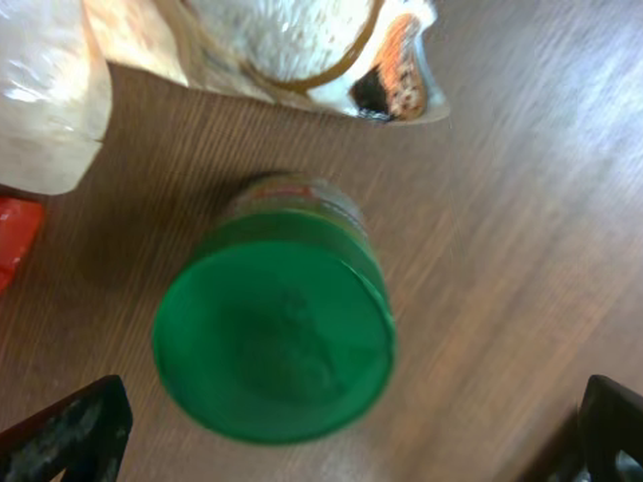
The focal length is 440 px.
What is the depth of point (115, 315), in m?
0.200
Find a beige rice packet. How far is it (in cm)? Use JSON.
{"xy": [326, 55], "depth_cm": 13.5}
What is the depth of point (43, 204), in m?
0.179
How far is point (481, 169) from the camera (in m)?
0.190
